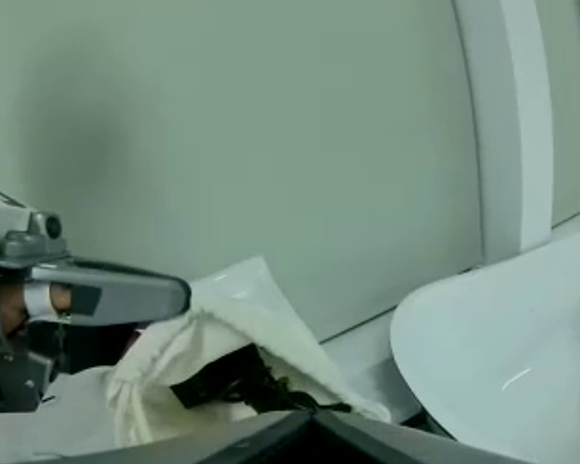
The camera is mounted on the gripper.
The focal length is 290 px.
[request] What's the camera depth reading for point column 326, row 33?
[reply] 68cm
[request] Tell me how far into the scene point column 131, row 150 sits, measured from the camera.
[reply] 63cm
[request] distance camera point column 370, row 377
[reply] 70cm
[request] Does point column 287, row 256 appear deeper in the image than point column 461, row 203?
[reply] no
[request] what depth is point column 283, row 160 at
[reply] 72cm
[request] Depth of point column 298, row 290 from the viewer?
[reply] 81cm
